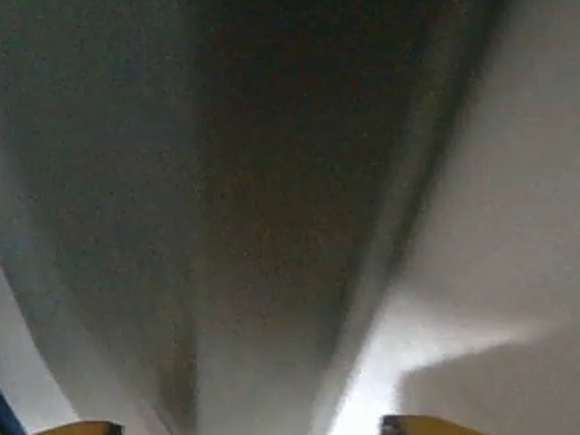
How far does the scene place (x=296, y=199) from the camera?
0.259 feet

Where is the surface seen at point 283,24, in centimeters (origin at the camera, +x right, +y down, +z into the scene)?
(-0.1, -1.6, 6.5)

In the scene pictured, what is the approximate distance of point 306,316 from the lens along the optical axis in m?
0.09

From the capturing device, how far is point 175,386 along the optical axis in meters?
0.10

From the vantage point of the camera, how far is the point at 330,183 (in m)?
0.08

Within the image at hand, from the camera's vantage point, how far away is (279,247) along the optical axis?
83 mm

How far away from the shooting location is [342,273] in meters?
0.09

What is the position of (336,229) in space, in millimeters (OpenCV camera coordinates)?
(5, 1, 85)

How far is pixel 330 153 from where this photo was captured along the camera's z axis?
0.253 ft

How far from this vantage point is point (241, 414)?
10.1cm

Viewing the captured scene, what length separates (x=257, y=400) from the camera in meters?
0.10
